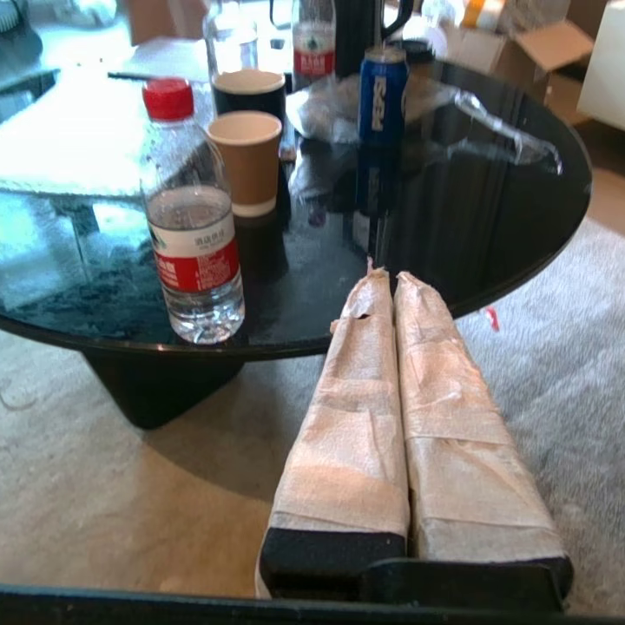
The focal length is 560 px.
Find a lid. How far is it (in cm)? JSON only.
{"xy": [168, 96], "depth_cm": 35.4}
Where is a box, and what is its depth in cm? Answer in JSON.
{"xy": [520, 57], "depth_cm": 162.0}
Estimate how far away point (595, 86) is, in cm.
169.1
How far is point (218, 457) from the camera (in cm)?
92.0
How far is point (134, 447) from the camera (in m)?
0.93
